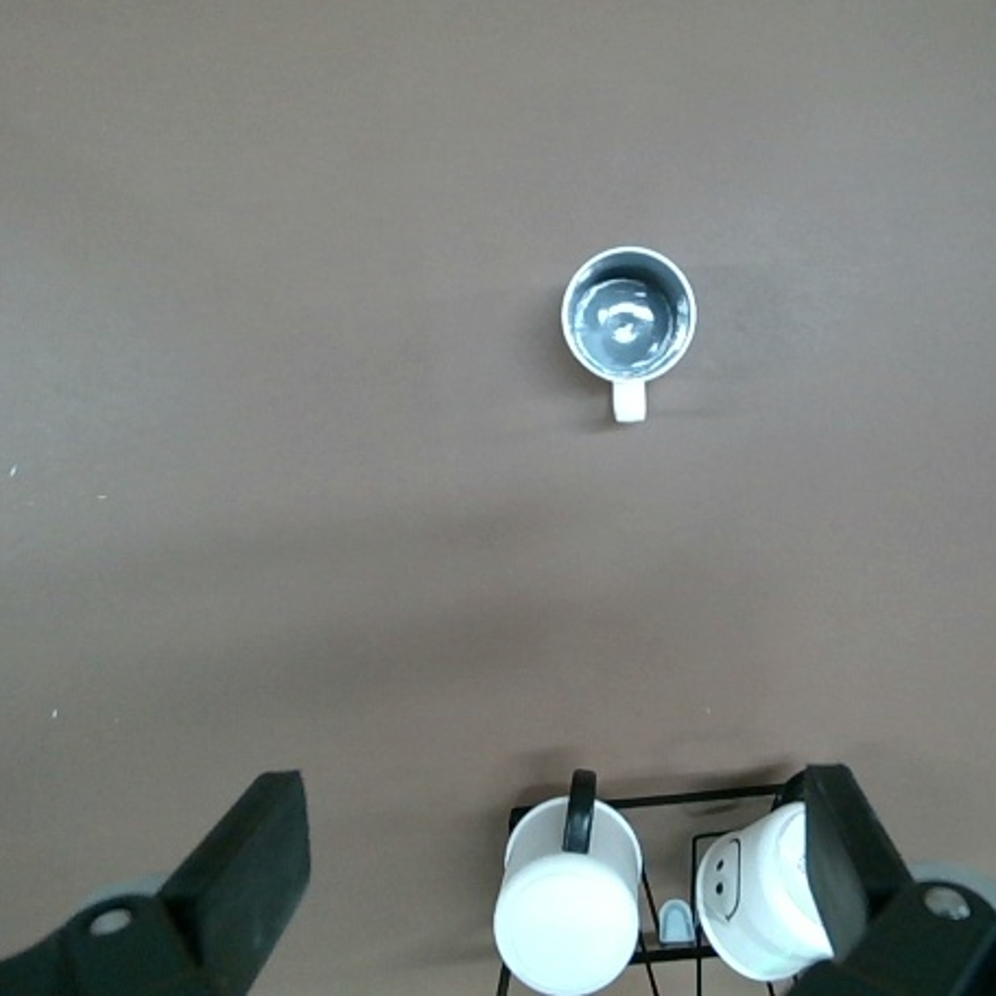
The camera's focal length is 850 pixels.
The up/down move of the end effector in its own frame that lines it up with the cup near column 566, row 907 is 0.233 m down.
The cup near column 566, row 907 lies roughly 0.386 m from the fingertips.
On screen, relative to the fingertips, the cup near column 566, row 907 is lower.
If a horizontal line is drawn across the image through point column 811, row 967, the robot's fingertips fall above it.
